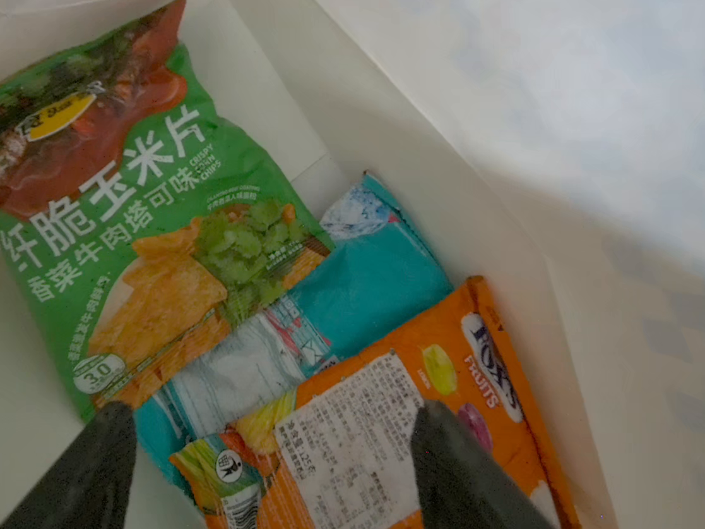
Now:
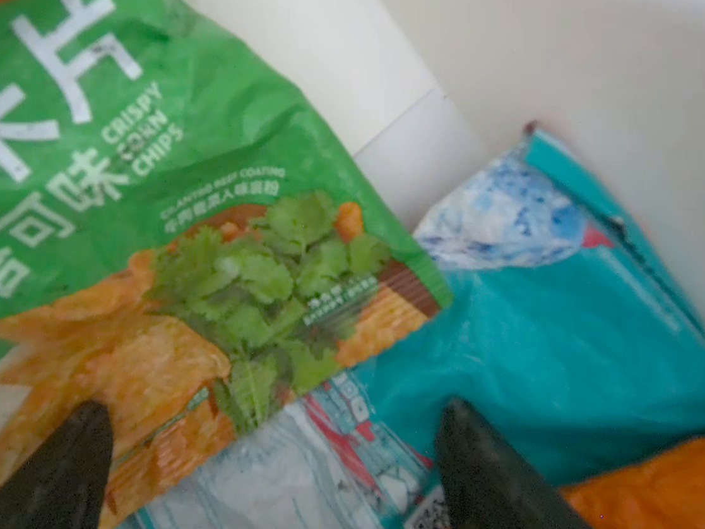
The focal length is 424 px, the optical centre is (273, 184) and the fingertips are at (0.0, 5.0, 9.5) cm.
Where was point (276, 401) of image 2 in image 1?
[252, 311]
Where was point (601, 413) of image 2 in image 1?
[396, 298]
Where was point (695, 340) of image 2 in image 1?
[431, 261]
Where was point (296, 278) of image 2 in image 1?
[263, 243]
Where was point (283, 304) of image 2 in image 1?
[256, 258]
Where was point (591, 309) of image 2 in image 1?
[392, 251]
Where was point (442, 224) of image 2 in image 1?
[332, 216]
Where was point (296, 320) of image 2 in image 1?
[263, 267]
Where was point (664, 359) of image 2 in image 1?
[421, 271]
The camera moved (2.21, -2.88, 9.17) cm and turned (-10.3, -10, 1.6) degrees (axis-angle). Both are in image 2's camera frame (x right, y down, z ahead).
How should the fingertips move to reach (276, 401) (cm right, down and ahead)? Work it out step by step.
In image 1: (252, 311)
Lens distortion: small
Without the rotation = (252, 311) rotated by (10.3, 10, -1.6) degrees = (328, 231)
Shift in y = 231 - 401 = -170 px
Pixels from centre = 231 - 184 = 47 px
Depth = (focal length × move down - pixels from centre × move ahead) / shift = (424 × (-2.88) - 47 × 9.17) / (-170) = (-1221.12 - 430.99) / (-170) = -1652.11 / (-170) = 9.7 cm
Right of the camera ≈ 0.1 cm
Down from the camera ≈ 4.7 cm
Offset = (right, down, depth) - fingertips = (0.1, 4.7, 9.7) - (0.0, 5.0, 9.5) = (0.1, -0.3, 0.2) cm
Is that point where the fingertips would close? yes
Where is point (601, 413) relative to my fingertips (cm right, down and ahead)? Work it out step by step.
In image 1: (396, 298)
Lens distortion: small
Without the rotation = (396, 298) rotated by (10.3, 10, -1.6) degrees = (478, 219)
Shift in y = 219 - 413 = -194 px
Pixels from centre = 219 - 184 = 35 px
Depth = (focal length × move down - pixels from centre × move ahead) / shift = (424 × (-2.88) - 35 × 9.17) / (-194) = (-1221.12 - 320.95) / (-194) = -1542.07 / (-194) = 7.9 cm
Right of the camera ≈ 6.2 cm
Down from the camera ≈ 4.0 cm
Offset = (right, down, depth) - fingertips = (6.2, 4.0, 7.9) - (0.0, 5.0, 9.5) = (6.2, -1.0, -1.6) cm
Is that point where the fingertips would close? no
